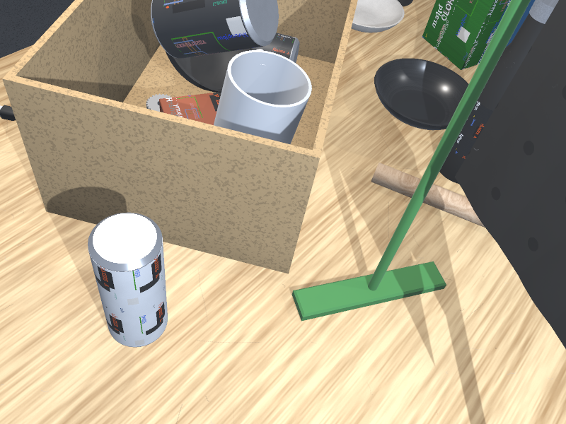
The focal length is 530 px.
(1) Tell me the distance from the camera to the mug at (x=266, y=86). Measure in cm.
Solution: 55 centimeters, roughly.
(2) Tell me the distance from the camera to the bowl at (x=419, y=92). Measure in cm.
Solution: 77 centimeters, roughly.
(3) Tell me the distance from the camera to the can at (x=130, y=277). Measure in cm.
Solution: 38 centimeters, roughly.
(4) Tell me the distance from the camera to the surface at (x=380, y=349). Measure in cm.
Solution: 51 centimeters, roughly.
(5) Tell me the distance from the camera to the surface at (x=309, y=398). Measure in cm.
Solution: 47 centimeters, roughly.
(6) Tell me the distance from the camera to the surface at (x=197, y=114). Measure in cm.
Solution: 58 centimeters, roughly.
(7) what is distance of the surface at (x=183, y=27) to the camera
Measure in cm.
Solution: About 52 centimeters.
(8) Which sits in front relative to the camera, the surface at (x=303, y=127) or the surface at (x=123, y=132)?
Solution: The surface at (x=123, y=132) is closer to the camera.
